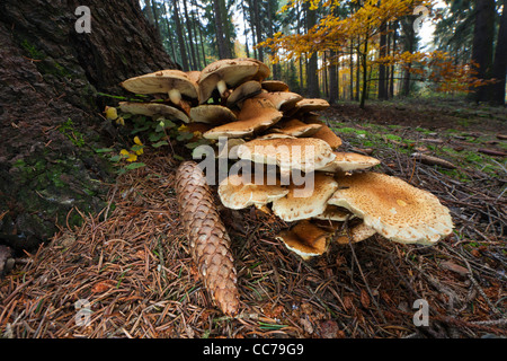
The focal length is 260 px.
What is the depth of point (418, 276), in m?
0.231
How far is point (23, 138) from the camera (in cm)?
22.2
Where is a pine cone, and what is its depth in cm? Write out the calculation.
Position in the image: (206, 237)
Edge pixels: (184, 163), (231, 315)
Size in the image = √((231 − 184)² + (315 − 163)²) = 159 px
True size ≈ 12.8 cm
Depth = focal length × true size ÷ size in the image = 260 × 12.8 ÷ 159 = 20.9 cm
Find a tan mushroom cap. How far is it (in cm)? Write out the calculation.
Position in the image: (393, 208)
Edge pixels: (338, 182), (451, 230)
Size in the image = √((451 − 338)² + (230 − 182)²) = 123 px
True size ≈ 8.8 cm
Depth = focal length × true size ÷ size in the image = 260 × 8.8 ÷ 123 = 18.6 cm
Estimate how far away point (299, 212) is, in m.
0.199
